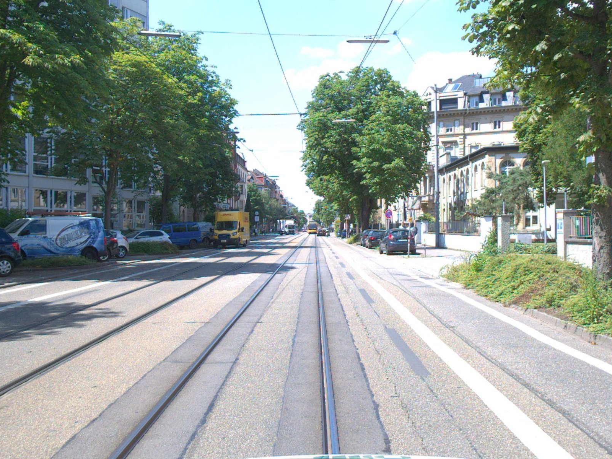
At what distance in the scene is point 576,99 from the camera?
10408 mm

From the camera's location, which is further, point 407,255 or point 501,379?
point 407,255

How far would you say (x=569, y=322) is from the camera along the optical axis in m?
9.97

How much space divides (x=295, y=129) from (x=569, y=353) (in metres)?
52.4

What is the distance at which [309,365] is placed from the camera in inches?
270

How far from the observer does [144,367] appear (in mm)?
6745

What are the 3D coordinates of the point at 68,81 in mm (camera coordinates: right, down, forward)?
(-7344, -4365, 19363)

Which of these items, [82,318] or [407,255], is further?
[407,255]

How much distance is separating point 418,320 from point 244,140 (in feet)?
136

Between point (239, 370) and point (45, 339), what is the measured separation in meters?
3.32

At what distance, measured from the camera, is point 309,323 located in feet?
32.6

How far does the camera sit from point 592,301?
373 inches

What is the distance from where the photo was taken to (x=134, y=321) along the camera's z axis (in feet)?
33.4

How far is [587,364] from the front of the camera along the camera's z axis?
7.01 meters

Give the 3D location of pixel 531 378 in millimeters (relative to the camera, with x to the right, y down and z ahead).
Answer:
(2332, 1465, 6303)

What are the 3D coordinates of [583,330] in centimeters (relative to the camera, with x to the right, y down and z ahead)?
(428, 148, 937)

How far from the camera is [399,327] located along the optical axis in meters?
9.48

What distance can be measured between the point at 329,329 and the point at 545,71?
6692 millimetres

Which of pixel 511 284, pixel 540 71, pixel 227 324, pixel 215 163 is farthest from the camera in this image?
pixel 215 163

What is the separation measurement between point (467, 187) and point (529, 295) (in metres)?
50.4

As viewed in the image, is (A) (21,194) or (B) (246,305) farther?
(A) (21,194)

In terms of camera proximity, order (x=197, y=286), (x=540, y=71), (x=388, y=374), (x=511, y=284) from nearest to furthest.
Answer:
(x=388, y=374) < (x=540, y=71) < (x=511, y=284) < (x=197, y=286)

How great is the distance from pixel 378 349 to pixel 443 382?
1760mm
